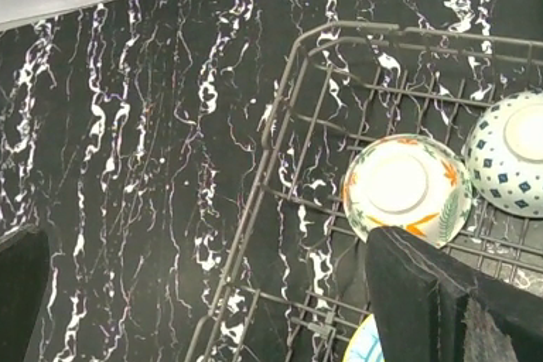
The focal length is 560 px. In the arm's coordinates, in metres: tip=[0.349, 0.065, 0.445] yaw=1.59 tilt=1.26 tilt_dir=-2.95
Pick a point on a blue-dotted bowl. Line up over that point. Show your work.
Blue-dotted bowl: pixel (536, 153)
Spot straight below the gripper: (430, 324)
Gap right in the image ≈ 0.108 m
Gap up in the image ≈ 0.126 m
Image right, in the arm's axes = (cos(yaw), sin(yaw)) = (cos(1.59), sin(1.59)) = (-0.019, 1.000)
Image up, in the arm's axes = (-sin(yaw), cos(yaw)) = (-1.000, -0.019)
Move = gap right · image right + gap up · image up = 0.108 · (-0.019, 1.000) + 0.126 · (-1.000, -0.019) = (-0.128, 0.106) m
Target = tip + move = (0.349, 0.065) + (-0.128, 0.106) = (0.221, 0.171) m
Length of the move = √((-0.128)² + 0.106²) = 0.166 m
Lined up before the move (within 0.02 m)? 0.166 ≥ 0.02, so no
